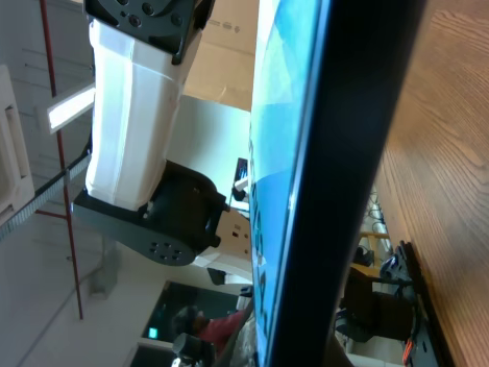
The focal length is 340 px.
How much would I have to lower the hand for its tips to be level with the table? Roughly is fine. 276 mm.
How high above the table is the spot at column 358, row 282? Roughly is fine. 126 mm.
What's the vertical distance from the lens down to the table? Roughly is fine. 293 mm.
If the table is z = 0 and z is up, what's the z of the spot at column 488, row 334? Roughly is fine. 0 mm.
